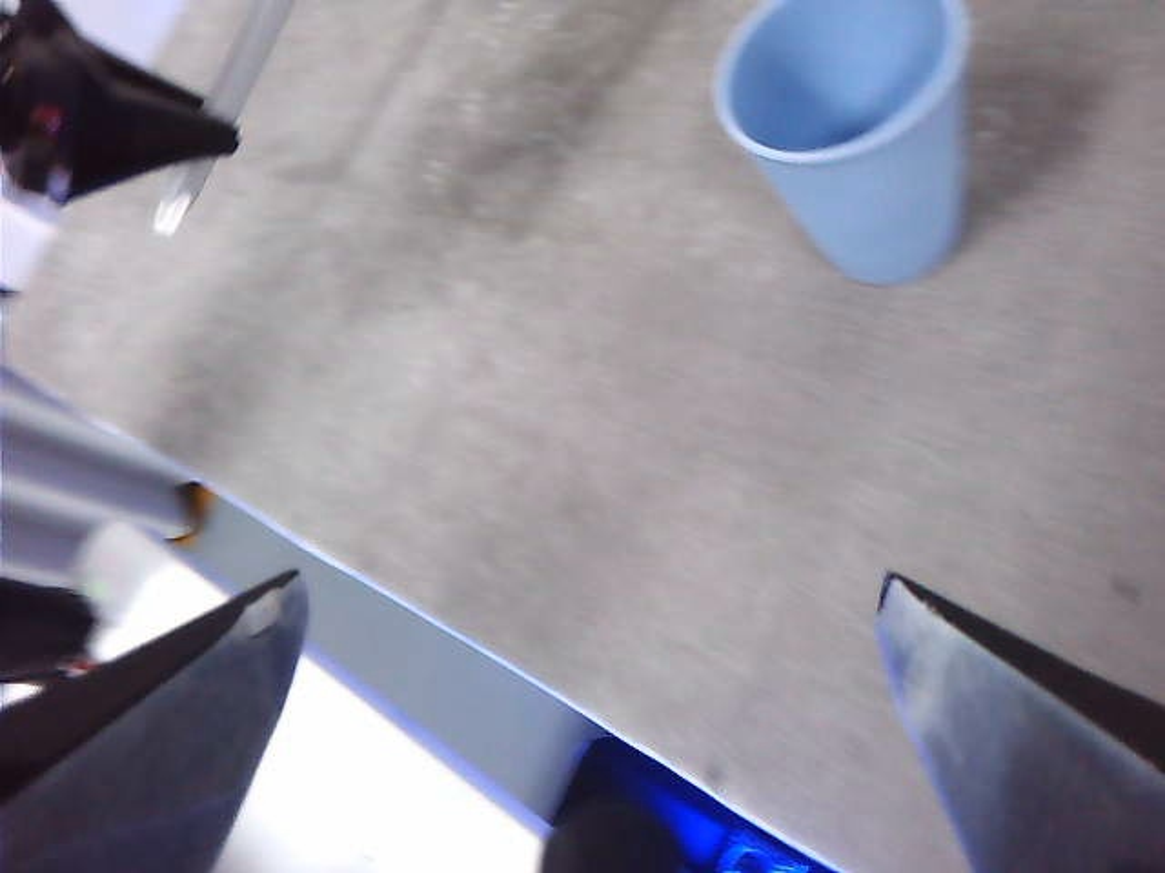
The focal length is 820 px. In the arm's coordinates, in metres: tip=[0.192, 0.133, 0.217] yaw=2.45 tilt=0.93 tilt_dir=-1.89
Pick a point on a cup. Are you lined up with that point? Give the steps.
Cup: pixel (840, 91)
Spot straight below the gripper: (847, 741)
Error right in the image ≈ 0.042 m
Error up in the image ≈ 0.232 m
Image right, in the arm's axes = (cos(yaw), sin(yaw)) = (cos(2.45), sin(2.45)) = (-0.770, 0.638)
Image up, in the arm's axes = (-sin(yaw), cos(yaw)) = (-0.638, -0.770)
Move = error right * image right + error up * image up = 0.042 * (-0.770, 0.638) + 0.232 * (-0.638, -0.770) = (-0.180, -0.152) m
New position = tip + move = (0.192, 0.133) + (-0.180, -0.152) = (0.012, -0.019) m
Distance to move = sqrt((-0.180)^2 + (-0.152)^2) = 0.236 m
Lined up (within 0.02 m)? 0.236 >= 0.02, so no
